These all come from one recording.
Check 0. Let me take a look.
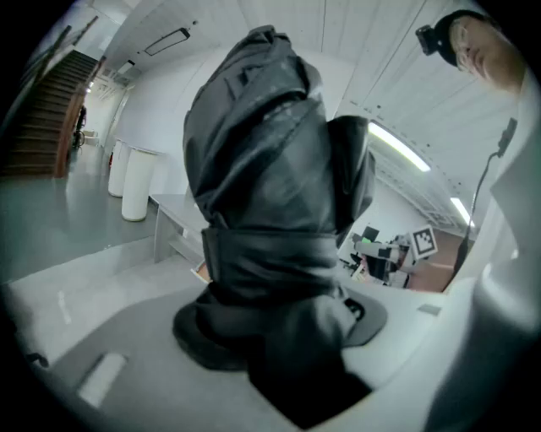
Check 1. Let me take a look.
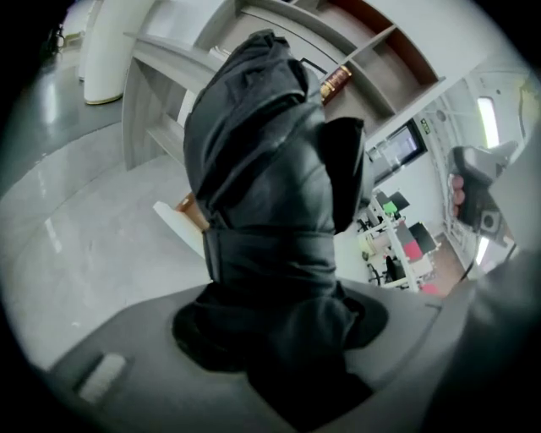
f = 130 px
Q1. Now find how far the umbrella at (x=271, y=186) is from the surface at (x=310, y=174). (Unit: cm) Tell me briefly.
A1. Roughly 2.3 centimetres.

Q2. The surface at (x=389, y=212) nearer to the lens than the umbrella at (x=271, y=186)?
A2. no

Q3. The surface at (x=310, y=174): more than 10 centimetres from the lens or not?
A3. no

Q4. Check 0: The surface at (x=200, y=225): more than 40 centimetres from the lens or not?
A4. yes

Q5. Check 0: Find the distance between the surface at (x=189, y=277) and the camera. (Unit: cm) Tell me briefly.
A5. The depth is 115.6 centimetres.

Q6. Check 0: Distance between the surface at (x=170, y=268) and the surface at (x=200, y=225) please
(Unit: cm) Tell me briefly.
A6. Around 77.3 centimetres.

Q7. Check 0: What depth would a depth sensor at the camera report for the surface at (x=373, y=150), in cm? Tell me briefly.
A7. Approximately 223.7 centimetres.

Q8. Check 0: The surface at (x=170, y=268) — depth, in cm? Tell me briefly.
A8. Estimated at 109.3 centimetres.

